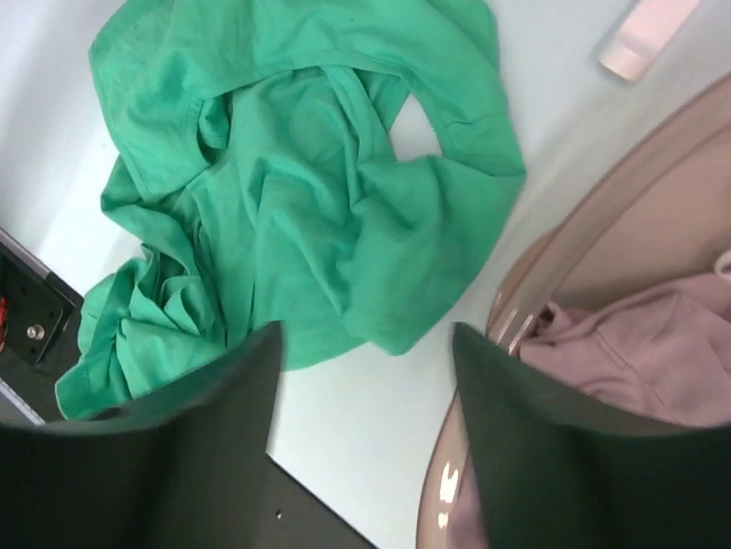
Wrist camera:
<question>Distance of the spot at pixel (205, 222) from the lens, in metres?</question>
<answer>Its depth is about 0.335m.</answer>
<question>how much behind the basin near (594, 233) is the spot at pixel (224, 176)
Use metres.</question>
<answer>Roughly 0.121m farther from the camera.</answer>
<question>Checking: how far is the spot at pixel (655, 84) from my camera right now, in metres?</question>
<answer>Roughly 0.284m.</answer>
